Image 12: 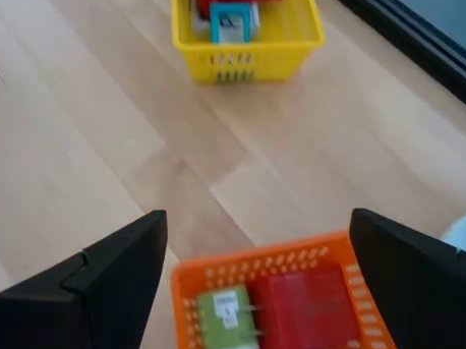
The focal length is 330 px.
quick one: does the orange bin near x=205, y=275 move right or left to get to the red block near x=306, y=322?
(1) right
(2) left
(1) right
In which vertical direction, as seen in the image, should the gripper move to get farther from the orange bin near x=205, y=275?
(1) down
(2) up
(2) up
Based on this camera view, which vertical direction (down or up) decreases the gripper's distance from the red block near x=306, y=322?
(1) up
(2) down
(2) down
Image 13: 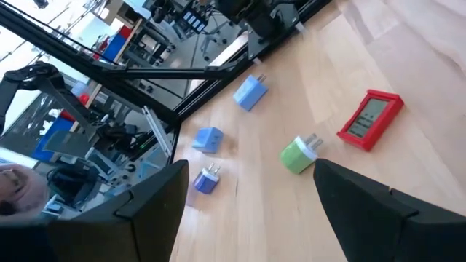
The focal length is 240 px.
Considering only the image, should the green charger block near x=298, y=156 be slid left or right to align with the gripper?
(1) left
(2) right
(1) left
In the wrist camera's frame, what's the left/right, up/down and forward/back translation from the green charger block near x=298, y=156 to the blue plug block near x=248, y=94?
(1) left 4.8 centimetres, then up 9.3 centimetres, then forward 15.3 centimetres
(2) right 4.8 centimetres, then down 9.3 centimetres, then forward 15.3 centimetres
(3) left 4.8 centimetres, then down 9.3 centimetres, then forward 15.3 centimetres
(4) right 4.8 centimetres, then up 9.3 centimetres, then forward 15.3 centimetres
(1) left 4.8 centimetres, then up 9.3 centimetres, then forward 15.3 centimetres
